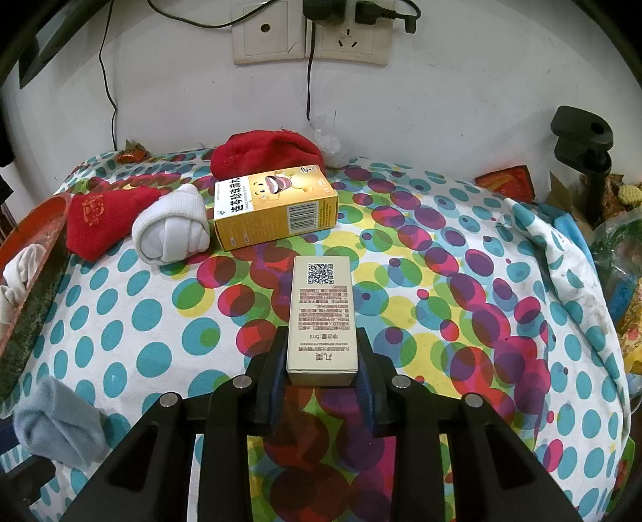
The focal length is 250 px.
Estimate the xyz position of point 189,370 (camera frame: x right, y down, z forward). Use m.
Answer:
(-0.070, 0.052, 0.112)

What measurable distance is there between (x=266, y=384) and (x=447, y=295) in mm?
124

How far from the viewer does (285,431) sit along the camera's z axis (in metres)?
0.097

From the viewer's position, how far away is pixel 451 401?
0.068 m

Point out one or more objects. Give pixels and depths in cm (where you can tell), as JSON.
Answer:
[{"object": "white sock ball", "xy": [173, 229], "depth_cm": 13.2}, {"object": "blue sock", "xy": [56, 426]}, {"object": "dotted tablecloth", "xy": [462, 301], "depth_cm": 14.2}, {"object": "red sock", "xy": [104, 217]}, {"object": "slim cream box", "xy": [321, 309], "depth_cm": 10.8}, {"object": "larger yellow carton", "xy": [277, 209], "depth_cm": 15.4}]

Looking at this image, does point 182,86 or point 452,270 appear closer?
point 452,270

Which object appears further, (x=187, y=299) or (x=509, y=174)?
(x=509, y=174)

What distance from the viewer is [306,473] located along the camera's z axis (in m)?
0.083

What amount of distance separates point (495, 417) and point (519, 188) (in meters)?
0.289

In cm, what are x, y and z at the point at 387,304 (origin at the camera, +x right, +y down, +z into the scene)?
(4.0, 1.9, 14.1)

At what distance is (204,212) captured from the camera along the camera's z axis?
0.149 meters

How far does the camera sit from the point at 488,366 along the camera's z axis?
113 mm

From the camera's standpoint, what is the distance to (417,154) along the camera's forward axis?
0.245 meters

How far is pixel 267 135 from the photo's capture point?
0.580 ft

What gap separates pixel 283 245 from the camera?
17.0 cm

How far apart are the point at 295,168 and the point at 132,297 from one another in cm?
15.8
